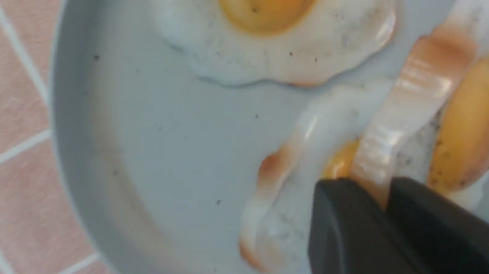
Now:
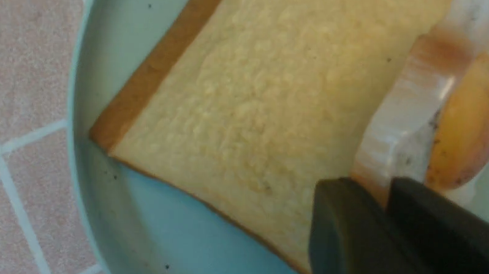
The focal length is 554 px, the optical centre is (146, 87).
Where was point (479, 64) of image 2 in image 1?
moved
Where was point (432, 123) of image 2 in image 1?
moved
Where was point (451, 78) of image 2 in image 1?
moved
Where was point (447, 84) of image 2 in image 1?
moved
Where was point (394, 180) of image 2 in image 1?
on the gripper
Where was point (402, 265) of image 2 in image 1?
on the gripper
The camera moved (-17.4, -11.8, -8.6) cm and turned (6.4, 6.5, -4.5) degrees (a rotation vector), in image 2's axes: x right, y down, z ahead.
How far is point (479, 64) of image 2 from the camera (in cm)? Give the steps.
Match in image 1: it moved, so can't triangulate
Depth ~ 13.2 cm
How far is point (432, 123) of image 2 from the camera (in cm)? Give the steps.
Match in image 1: it moved, so can't triangulate
Depth ~ 12.2 cm
